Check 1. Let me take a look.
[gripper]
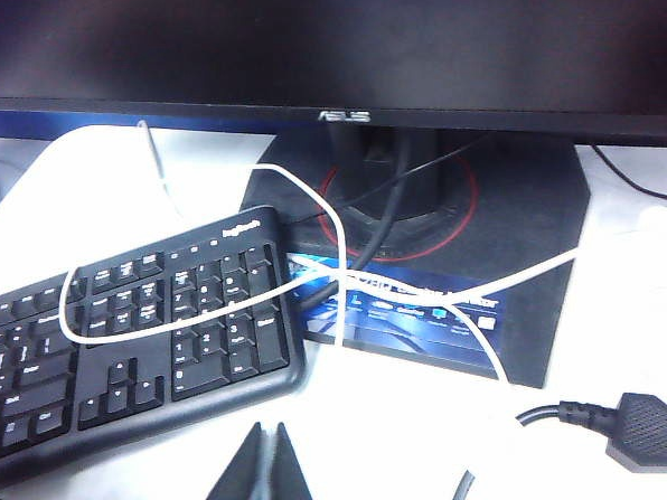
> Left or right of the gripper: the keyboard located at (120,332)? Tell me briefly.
Going by the photo, left.
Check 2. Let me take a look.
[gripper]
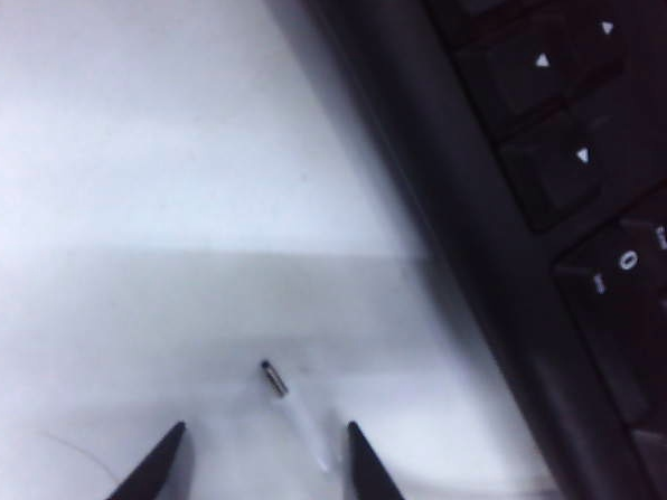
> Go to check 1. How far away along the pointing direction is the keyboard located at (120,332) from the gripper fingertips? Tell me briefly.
Approximately 0.194 meters.
